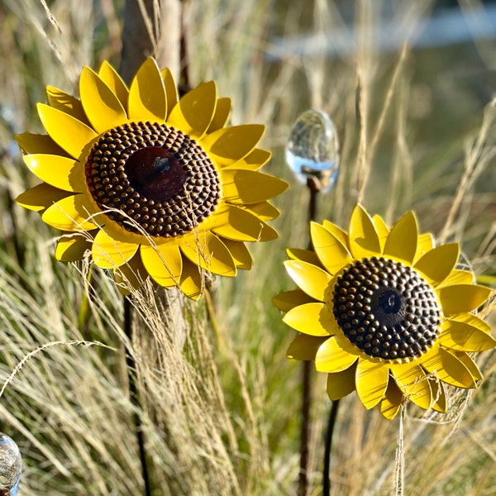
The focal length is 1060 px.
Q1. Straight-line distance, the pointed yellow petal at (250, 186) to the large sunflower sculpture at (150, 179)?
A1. They're about 10.1 cm apart.

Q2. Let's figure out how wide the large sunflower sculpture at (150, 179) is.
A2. I'd say 25.3 cm.

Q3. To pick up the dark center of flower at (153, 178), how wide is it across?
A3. Close to 12.7 cm.

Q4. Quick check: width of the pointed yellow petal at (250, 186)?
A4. 3.2 cm or so.

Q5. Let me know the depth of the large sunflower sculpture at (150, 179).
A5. It's about 97.8 cm away.

